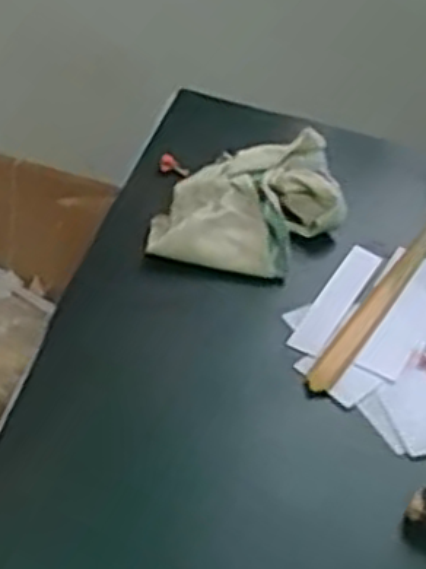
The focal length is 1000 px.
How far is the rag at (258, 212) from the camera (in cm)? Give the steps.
Edge pixels: (145, 253), (341, 189)
True span ≈ 14.4 cm
Span in the image = √((341 - 145)² + (253 - 189)²) = 206 px
Depth = focal length · true span / span in the image = 1000 · 14.4 / 206 = 69.9 cm
